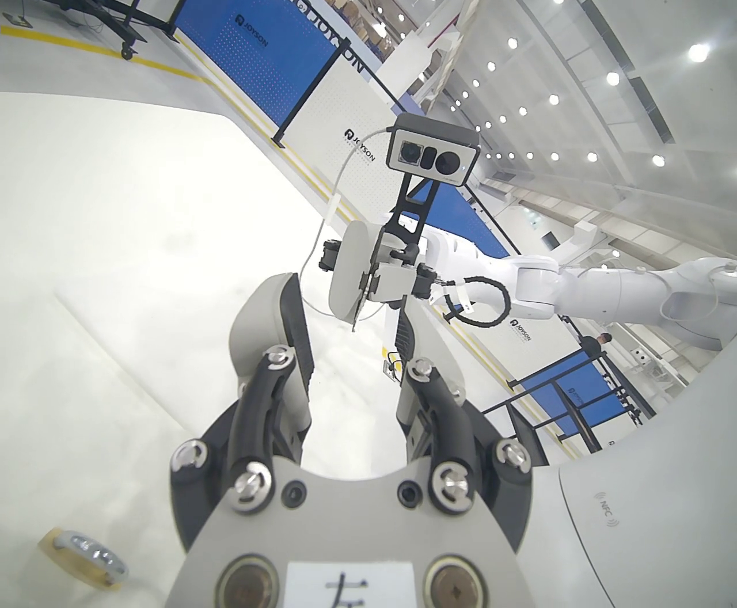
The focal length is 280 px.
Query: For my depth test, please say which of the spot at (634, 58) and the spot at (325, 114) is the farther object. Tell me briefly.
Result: It would be the spot at (634, 58).
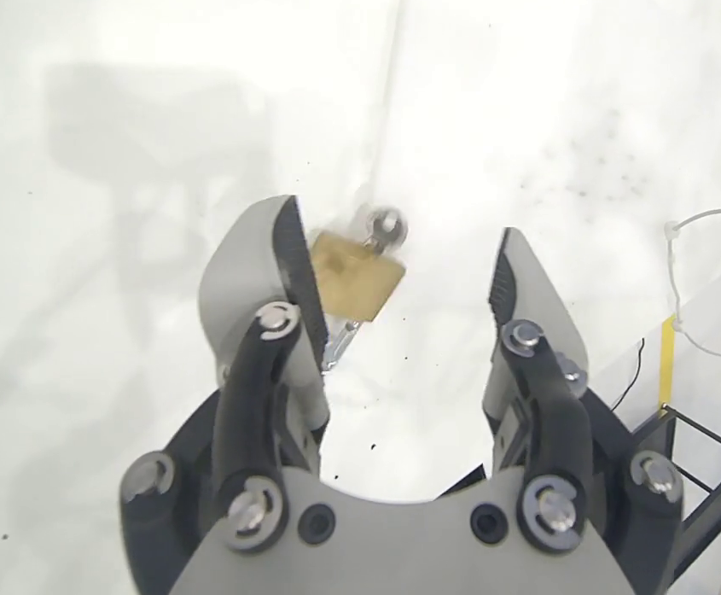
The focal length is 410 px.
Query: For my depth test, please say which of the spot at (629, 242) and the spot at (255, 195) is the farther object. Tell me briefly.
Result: It would be the spot at (629, 242).
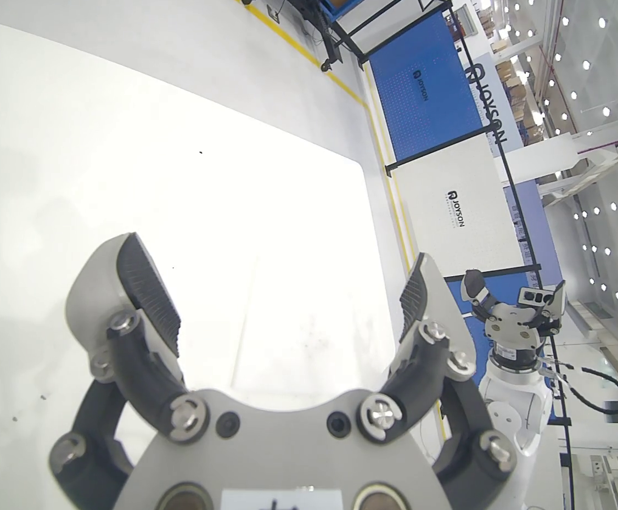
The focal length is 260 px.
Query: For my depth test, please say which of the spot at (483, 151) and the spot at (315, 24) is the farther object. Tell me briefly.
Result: It would be the spot at (483, 151).
